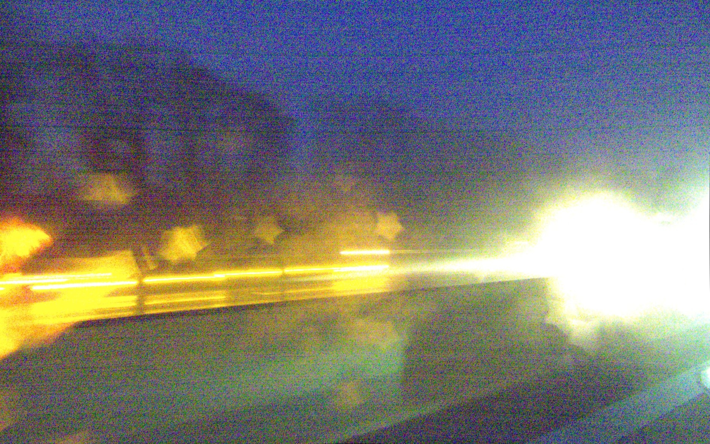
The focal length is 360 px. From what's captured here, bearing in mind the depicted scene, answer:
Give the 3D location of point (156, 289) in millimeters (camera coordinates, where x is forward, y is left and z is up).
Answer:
(12837, 7076, -2194)

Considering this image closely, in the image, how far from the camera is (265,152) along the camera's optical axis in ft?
127

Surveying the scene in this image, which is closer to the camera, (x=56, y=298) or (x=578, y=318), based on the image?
(x=578, y=318)

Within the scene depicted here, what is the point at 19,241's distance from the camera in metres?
11.0

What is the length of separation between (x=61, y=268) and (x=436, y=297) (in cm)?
1292

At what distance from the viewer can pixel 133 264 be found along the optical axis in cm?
1261

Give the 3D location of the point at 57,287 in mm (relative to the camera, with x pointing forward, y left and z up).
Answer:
(11440, 9425, -1906)

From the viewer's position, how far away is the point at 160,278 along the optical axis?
12.9m

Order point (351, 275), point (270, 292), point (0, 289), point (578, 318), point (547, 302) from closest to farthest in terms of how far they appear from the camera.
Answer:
point (547, 302) < point (578, 318) < point (0, 289) < point (270, 292) < point (351, 275)

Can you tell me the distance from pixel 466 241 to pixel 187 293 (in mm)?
38196

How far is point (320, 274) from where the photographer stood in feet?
53.1

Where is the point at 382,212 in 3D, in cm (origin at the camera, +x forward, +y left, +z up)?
(4264, -293, 132)

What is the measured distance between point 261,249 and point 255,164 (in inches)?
1013

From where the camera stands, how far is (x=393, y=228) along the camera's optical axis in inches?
1702

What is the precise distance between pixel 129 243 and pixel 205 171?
2638 cm

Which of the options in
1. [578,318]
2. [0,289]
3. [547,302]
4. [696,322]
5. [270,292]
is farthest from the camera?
[270,292]

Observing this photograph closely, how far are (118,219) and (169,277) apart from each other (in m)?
2.51

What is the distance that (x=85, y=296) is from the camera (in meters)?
11.7

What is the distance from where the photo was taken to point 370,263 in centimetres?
1755

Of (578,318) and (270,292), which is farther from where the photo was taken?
(270,292)

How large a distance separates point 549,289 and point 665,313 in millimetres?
2720

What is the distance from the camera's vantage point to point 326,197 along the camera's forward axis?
137 ft

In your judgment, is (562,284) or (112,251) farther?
(112,251)
